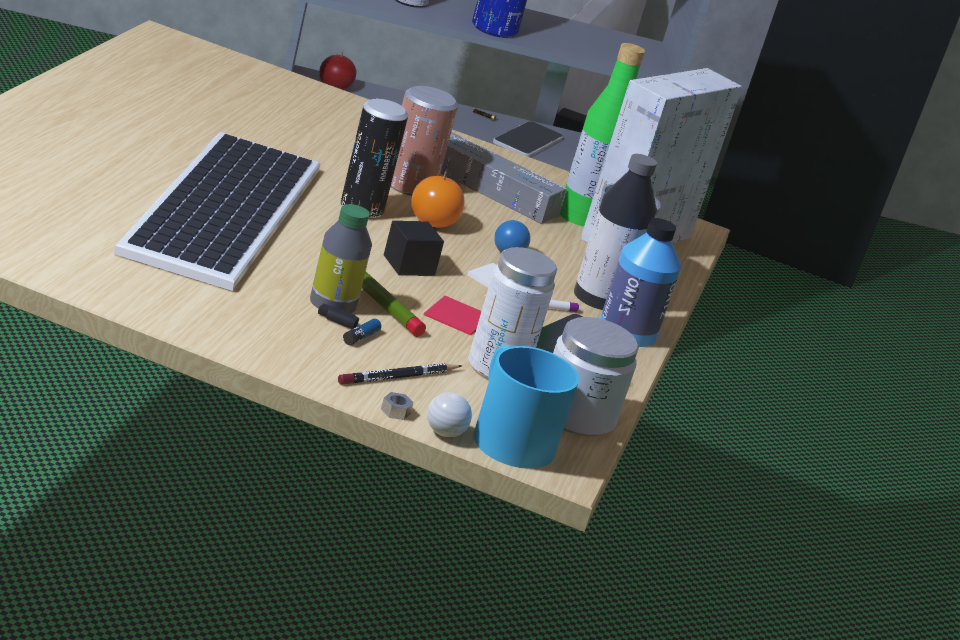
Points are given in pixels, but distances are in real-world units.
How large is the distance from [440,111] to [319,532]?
827mm

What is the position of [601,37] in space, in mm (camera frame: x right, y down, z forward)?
(214, -497, 3056)

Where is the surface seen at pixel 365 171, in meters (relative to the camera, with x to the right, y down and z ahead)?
(-0.132, -0.172, 2.009)

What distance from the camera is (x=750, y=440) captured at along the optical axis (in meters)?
3.234

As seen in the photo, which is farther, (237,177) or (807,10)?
(807,10)

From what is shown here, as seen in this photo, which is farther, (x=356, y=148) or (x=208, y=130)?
(x=208, y=130)

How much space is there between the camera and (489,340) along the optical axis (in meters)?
1.760

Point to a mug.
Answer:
(522,410)

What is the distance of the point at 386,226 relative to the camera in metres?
2.038

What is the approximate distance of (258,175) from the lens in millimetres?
2031

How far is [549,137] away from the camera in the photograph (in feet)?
10.240

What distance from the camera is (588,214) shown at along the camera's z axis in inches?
83.89

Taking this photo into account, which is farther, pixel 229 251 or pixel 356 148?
pixel 356 148

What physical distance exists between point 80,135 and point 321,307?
43.9cm

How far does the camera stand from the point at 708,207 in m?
4.005

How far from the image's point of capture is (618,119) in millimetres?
2072

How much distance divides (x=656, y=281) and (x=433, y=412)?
36.6 centimetres

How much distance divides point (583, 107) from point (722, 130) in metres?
1.645

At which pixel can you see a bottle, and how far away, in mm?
[598, 136], 2129 mm
